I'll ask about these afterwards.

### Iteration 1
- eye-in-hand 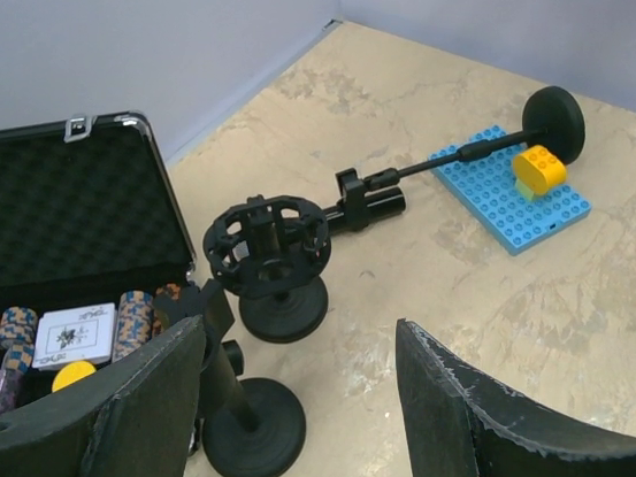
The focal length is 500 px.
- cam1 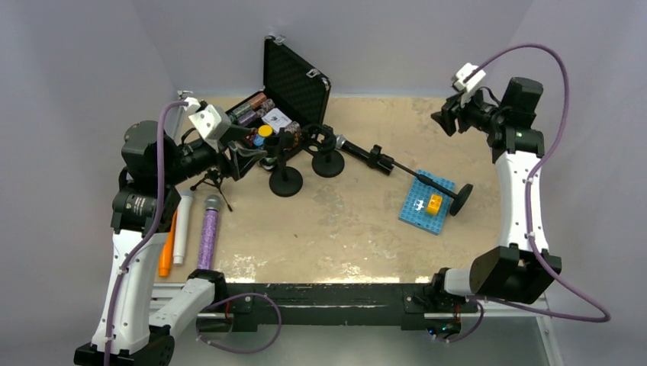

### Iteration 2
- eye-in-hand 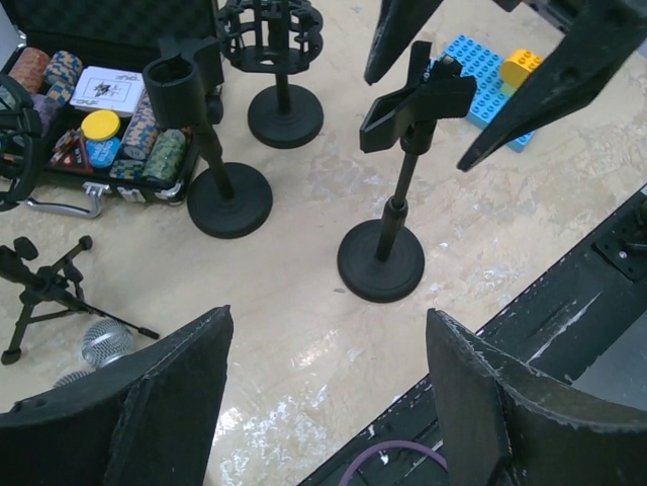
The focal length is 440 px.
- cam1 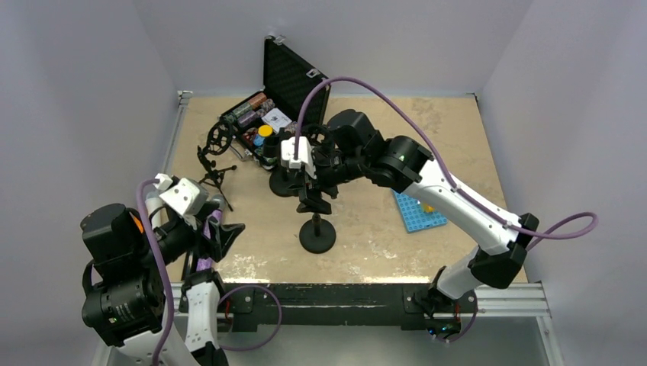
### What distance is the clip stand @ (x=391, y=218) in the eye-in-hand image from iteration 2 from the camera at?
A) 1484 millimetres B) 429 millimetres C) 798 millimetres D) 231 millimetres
B) 429 millimetres

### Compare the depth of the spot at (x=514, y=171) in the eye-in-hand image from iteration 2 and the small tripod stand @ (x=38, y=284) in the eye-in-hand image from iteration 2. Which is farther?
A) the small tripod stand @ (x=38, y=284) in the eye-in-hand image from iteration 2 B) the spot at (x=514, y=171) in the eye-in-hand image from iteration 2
B) the spot at (x=514, y=171) in the eye-in-hand image from iteration 2

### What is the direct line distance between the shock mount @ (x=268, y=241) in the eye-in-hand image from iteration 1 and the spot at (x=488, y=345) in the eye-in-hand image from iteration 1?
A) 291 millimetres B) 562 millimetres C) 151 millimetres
A) 291 millimetres

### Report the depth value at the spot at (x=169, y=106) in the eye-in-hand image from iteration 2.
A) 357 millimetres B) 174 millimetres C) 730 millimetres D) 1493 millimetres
A) 357 millimetres

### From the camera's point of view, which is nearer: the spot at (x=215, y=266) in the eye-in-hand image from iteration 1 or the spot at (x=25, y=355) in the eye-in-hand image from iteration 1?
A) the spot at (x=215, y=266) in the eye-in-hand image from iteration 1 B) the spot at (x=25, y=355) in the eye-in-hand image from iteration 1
A) the spot at (x=215, y=266) in the eye-in-hand image from iteration 1

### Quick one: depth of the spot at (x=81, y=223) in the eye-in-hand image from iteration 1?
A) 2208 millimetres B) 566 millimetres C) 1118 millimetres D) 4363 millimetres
B) 566 millimetres

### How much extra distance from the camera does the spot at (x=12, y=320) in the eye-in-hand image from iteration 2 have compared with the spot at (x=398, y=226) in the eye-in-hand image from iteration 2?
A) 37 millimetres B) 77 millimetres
B) 77 millimetres

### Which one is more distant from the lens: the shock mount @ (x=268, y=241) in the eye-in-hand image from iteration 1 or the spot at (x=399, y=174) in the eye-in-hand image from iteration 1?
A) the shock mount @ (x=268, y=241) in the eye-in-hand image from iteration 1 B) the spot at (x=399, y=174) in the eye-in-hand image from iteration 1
B) the spot at (x=399, y=174) in the eye-in-hand image from iteration 1

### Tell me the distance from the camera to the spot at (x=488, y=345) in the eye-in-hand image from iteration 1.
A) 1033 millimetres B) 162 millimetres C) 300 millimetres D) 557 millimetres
D) 557 millimetres

